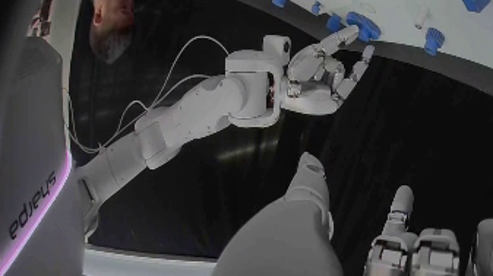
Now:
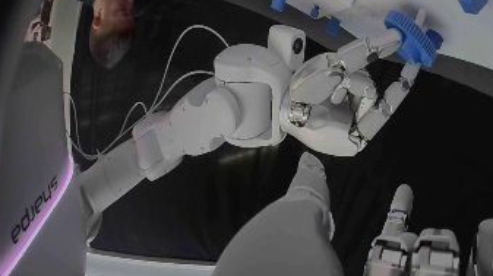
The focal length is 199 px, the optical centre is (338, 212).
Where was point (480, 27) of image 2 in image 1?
[482, 26]
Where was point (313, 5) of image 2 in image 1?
[314, 1]
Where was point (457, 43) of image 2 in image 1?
[459, 41]
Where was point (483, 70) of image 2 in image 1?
[484, 69]
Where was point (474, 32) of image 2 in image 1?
[476, 31]
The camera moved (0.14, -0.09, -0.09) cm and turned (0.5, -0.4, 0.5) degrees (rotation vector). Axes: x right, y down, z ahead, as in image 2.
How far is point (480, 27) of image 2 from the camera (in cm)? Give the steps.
In image 1: (482, 26)
Lens distortion: too large to triangulate
Depth ≈ 12.0 cm
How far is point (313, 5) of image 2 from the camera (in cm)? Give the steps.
In image 1: (314, 1)
Lens distortion: too large to triangulate
Depth ≈ 24.2 cm
